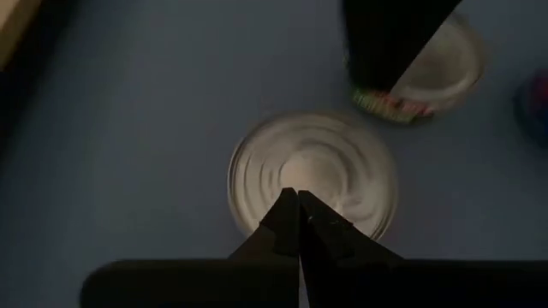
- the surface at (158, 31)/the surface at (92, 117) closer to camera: the surface at (92, 117)
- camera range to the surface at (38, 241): 6.3 inches
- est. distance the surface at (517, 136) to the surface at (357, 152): 5.2 inches
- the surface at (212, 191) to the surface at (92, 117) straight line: 4.0 inches
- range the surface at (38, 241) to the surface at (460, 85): 10.6 inches
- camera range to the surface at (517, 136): 7.6 inches
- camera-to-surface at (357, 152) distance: 6.1 inches
